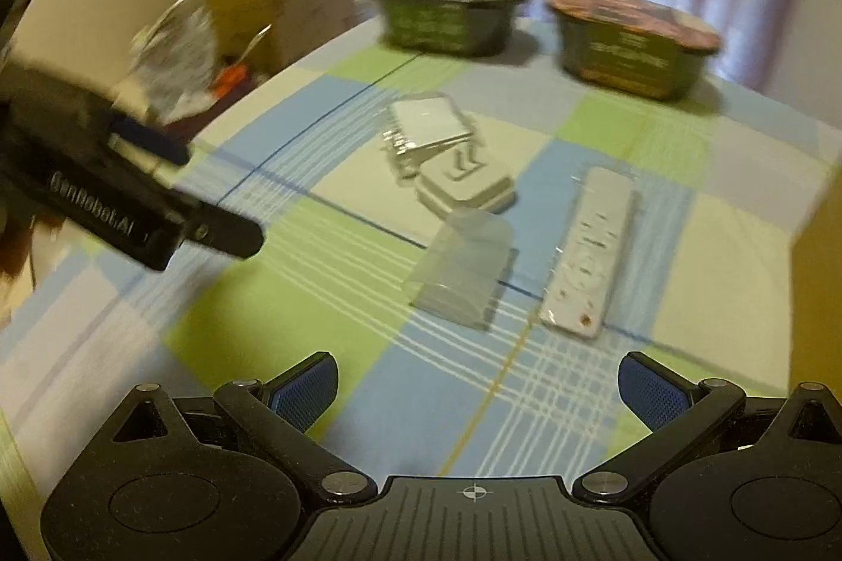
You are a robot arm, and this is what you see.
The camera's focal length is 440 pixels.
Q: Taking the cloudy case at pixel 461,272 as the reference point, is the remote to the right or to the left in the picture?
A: right
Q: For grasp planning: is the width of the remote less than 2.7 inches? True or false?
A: true
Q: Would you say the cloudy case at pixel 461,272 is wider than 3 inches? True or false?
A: false
